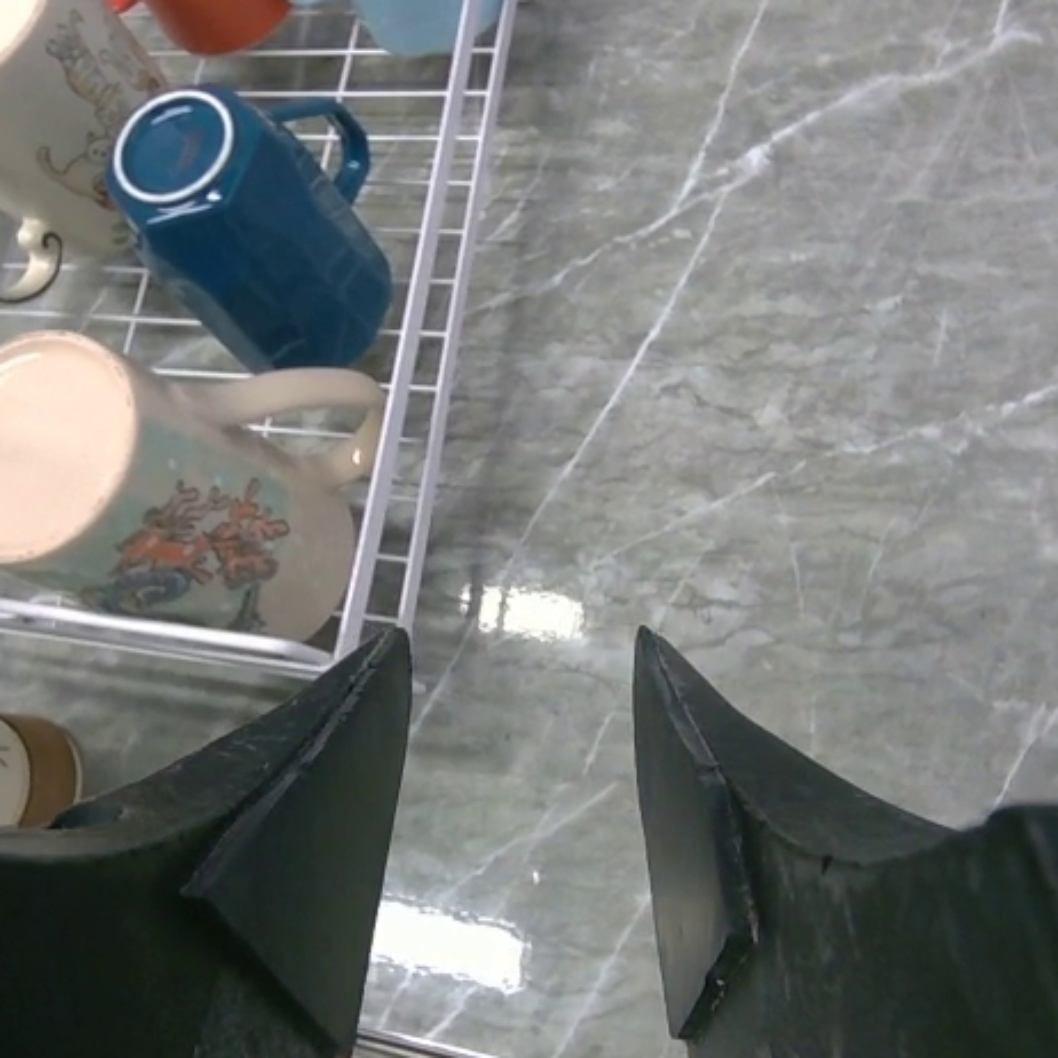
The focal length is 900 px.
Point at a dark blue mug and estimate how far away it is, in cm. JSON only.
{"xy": [253, 239], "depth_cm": 33.1}
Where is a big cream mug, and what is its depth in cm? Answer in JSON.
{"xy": [85, 475], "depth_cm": 25.7}
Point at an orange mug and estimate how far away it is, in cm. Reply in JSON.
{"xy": [243, 33], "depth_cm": 46.6}
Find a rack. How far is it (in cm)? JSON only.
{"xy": [417, 115], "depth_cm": 49.8}
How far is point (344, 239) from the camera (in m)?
0.372
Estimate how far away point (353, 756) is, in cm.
11.0
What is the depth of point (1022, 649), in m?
0.374
